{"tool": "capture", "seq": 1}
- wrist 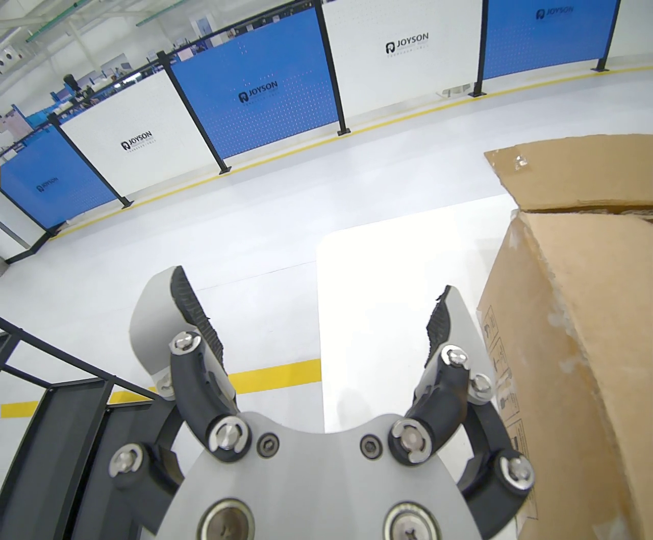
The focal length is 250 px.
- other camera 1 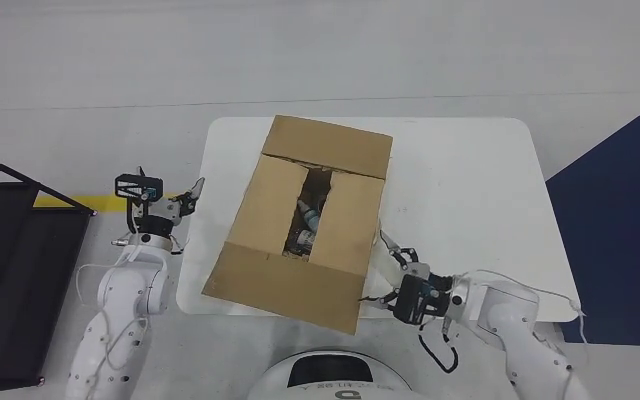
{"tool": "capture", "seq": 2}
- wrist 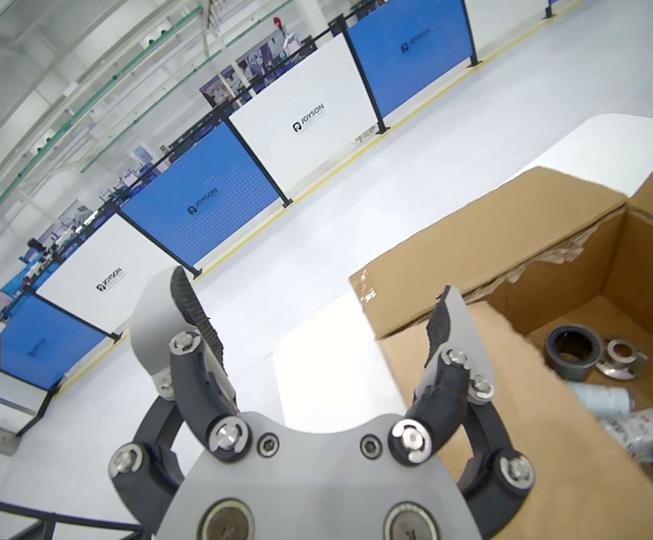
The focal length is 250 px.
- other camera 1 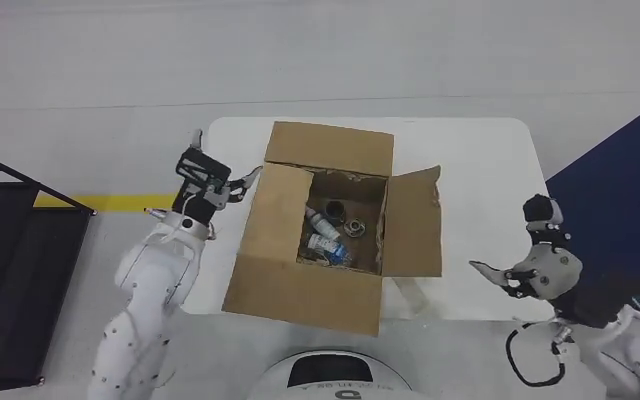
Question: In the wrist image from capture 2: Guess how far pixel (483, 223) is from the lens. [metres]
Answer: 0.30

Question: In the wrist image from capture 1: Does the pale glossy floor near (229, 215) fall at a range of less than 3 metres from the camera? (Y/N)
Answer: Y.

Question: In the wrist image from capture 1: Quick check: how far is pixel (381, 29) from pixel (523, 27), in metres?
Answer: 1.36

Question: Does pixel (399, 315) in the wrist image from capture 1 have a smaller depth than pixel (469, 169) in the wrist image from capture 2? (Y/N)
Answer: Y.

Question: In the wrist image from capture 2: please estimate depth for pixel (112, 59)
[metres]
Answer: 3.75

